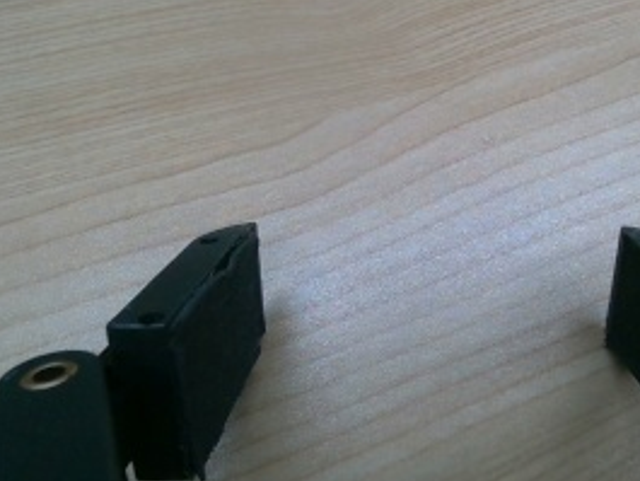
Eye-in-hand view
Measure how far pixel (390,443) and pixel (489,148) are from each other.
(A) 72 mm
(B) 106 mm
A
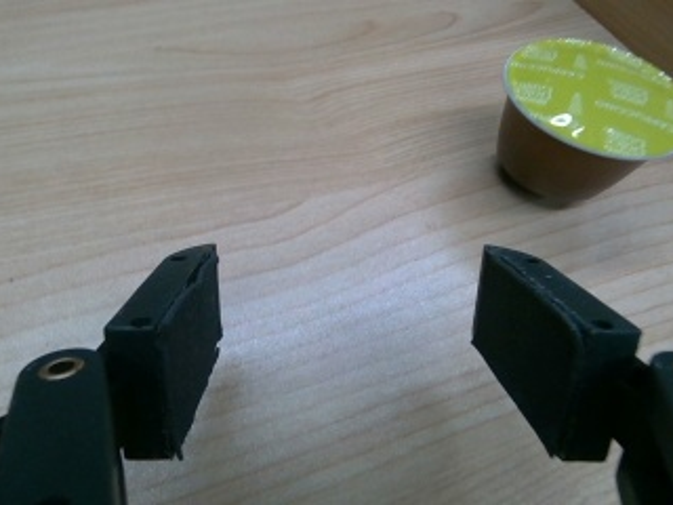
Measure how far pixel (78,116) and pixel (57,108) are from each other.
9 mm
